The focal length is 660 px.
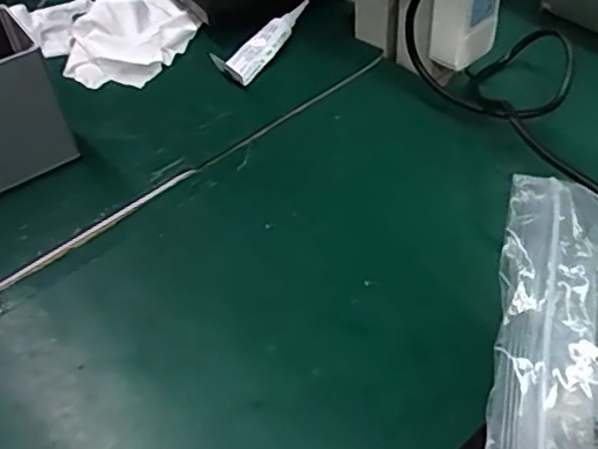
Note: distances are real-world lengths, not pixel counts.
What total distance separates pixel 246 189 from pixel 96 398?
0.615ft

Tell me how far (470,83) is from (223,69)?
22.3cm

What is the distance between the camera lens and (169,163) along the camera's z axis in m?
0.528

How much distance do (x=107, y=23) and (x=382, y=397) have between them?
0.443m

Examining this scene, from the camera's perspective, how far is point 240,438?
0.386 metres

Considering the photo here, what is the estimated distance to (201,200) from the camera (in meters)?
0.500

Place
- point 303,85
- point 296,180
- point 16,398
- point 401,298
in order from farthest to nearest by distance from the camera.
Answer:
point 303,85 → point 296,180 → point 401,298 → point 16,398

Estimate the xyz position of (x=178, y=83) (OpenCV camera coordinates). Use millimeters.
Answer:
(-113, -132, 608)

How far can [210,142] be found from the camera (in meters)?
0.541

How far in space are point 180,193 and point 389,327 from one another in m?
0.191

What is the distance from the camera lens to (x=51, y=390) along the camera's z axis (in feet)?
1.319

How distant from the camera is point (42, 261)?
1.537 feet

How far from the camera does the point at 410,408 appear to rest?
0.392 meters

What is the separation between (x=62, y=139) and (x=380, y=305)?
0.278 metres

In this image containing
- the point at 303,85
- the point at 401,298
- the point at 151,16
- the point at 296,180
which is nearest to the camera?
the point at 401,298

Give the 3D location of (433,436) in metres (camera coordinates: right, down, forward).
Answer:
(0.076, 0.119, 0.377)

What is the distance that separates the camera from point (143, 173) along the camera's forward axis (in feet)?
1.711

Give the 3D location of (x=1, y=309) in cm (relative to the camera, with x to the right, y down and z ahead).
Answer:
(-19.8, 5.7, 44.3)

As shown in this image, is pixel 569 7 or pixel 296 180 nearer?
pixel 296 180

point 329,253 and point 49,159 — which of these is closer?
point 329,253

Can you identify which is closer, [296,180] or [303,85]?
[296,180]

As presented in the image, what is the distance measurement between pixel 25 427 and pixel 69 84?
0.338 metres

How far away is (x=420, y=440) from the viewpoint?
37.7 cm
